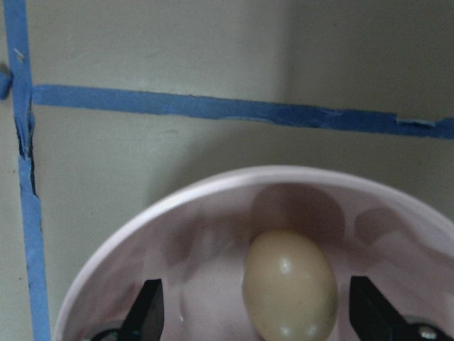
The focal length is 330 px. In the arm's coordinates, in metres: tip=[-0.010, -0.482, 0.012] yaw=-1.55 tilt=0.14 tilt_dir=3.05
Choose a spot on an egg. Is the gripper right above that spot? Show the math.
Egg: at (289, 280)
Where the gripper would land: (254, 289)
Offset right in the image ≈ 0.013 m
Offset up in the image ≈ 0.017 m
Image right, in the arm's axes = (cos(yaw), sin(yaw)) = (cos(-1.55), sin(-1.55)) = (0.021, -1.000)
Image up, in the arm's axes = (-sin(yaw), cos(yaw)) = (1.000, 0.021)
Move = offset right × image right + offset up × image up = 0.013 × (0.021, -1.000) + 0.017 × (1.000, 0.021) = (0.017, -0.013) m
Target = tip + move = (-0.010, -0.482) + (0.017, -0.013) = (0.007, -0.495) m
Length of the move = √(0.017² + (-0.013)²) = 0.021 m
Lined up (within 0.02 m)? 0.021 ≥ 0.02, so no
